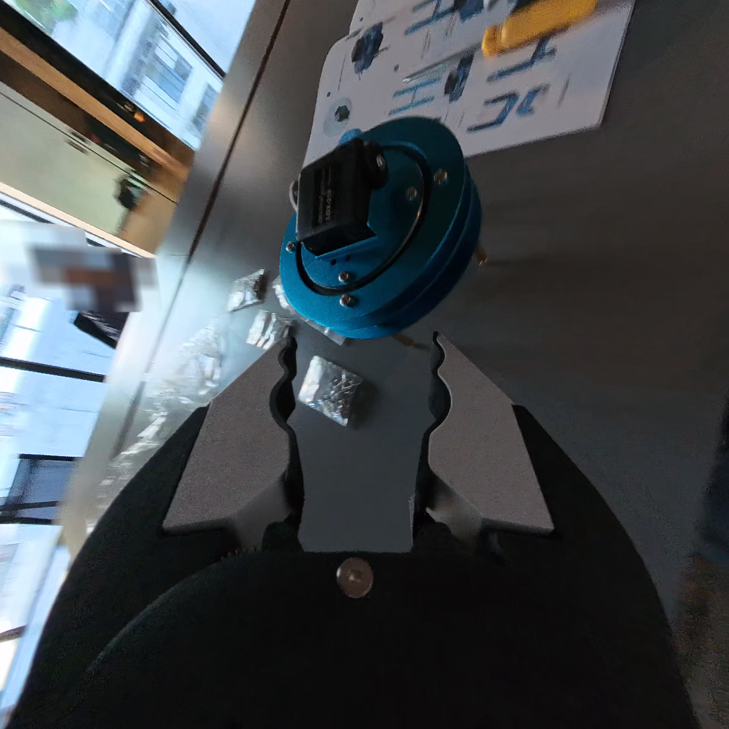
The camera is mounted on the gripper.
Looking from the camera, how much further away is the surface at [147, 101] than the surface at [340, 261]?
106.6 in
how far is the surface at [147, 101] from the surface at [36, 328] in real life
90.7 in
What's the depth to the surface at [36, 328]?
101.3 in
